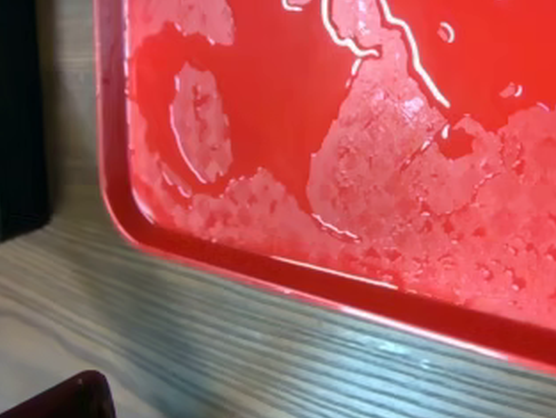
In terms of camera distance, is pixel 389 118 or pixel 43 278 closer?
pixel 389 118

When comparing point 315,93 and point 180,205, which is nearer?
point 315,93

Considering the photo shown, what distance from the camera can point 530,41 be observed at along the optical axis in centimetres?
23.9

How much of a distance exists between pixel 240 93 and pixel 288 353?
0.537ft

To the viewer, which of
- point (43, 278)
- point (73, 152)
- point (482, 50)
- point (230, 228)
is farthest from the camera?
point (43, 278)

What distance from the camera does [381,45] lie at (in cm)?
28.8

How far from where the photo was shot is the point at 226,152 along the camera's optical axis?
0.37 meters

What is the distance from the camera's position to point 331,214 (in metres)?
0.33

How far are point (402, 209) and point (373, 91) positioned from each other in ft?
0.21

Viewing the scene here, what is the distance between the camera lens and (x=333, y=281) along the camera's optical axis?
1.083ft

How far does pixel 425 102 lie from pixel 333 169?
68 mm

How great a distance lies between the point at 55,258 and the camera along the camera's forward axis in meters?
0.53

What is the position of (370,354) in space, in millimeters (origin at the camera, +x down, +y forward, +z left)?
(84, 330, -54)

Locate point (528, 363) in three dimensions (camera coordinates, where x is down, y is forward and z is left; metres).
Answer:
(0.071, 0.249, -0.114)

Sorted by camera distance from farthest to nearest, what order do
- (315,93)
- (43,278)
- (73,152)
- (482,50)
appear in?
(43,278), (73,152), (315,93), (482,50)

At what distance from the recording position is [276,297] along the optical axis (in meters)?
0.37

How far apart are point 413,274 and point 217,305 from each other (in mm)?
157

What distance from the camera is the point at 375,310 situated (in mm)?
304

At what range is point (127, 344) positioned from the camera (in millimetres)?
482

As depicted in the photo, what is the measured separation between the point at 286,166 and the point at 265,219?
0.04 metres

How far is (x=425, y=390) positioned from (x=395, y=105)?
15.5cm

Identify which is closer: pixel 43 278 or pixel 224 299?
pixel 224 299

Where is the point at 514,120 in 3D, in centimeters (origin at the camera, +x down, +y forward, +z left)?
(-4.1, 25.0, -10.8)
